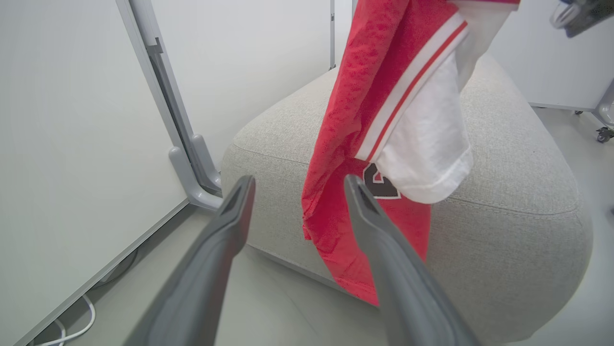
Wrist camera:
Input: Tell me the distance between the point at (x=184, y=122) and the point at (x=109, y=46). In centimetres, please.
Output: About 23.3 centimetres.
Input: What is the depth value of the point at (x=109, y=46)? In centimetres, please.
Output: About 44.7 centimetres.
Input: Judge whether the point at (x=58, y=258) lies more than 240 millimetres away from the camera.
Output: Yes.
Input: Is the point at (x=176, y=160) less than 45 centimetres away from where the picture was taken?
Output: No.
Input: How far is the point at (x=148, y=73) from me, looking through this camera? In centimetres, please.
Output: About 52.7 centimetres.
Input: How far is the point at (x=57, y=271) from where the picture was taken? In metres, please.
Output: About 0.434 metres.
